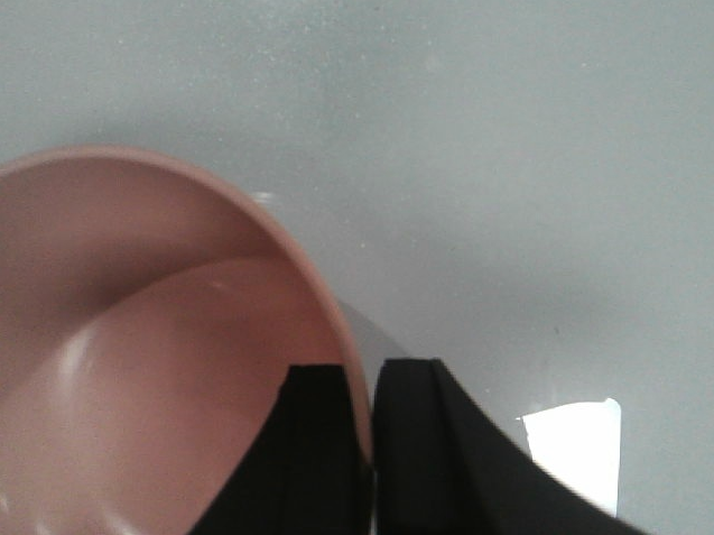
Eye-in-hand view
Of the surface at column 37, row 226 and the surface at column 121, row 407, the shallower in depth is the surface at column 37, row 226.
The surface at column 596, row 435 appears at a camera distance of 0.16 meters.
The surface at column 331, row 413 is at a depth of 0.09 meters.
The depth of the surface at column 269, row 451 is 0.08 meters.
In camera coordinates, the surface at column 52, row 220 has a depth of 0.13 meters.
From the lens, the surface at column 304, row 146 is about 0.17 meters away.
